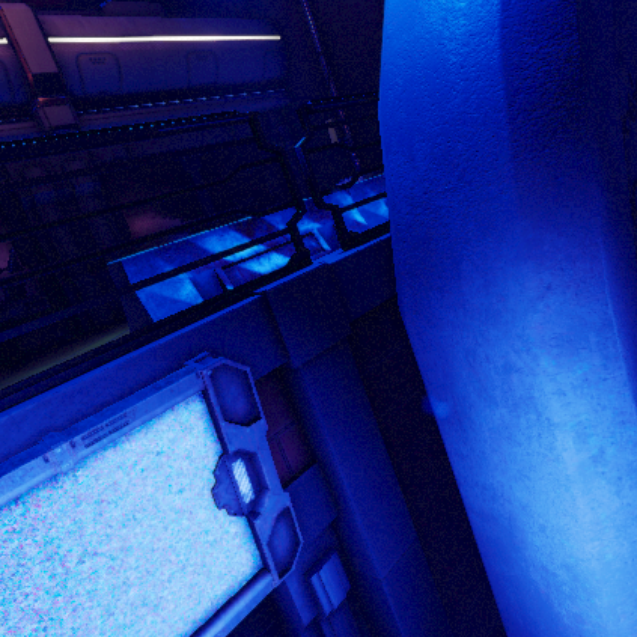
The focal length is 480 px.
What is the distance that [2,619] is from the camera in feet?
7.65

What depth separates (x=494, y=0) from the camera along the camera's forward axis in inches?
97.4

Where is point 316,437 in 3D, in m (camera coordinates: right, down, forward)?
(0.02, 0.89, 3.76)

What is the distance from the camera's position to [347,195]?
514cm

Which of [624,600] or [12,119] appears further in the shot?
[12,119]

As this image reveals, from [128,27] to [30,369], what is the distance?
5.63m

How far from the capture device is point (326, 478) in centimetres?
392

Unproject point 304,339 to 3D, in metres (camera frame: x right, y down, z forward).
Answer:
(-0.07, 0.14, 3.53)

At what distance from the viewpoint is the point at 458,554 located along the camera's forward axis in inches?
199

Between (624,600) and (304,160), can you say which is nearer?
(624,600)

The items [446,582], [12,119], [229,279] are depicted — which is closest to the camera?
[229,279]

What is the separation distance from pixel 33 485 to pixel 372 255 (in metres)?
2.71

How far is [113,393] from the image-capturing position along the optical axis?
110 inches

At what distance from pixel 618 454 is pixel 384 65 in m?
2.88

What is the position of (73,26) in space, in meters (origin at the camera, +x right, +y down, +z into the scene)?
(-3.67, -4.47, 7.62)

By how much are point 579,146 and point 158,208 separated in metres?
8.54

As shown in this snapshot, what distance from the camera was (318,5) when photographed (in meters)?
8.85

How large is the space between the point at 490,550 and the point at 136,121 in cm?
828

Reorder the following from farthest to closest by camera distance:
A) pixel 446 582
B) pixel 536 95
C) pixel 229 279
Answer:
pixel 446 582 > pixel 229 279 > pixel 536 95

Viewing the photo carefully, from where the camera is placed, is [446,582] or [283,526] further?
[446,582]

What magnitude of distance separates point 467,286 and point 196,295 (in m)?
2.21

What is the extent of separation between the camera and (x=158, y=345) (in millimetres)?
2950

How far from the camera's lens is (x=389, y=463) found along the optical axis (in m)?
4.05
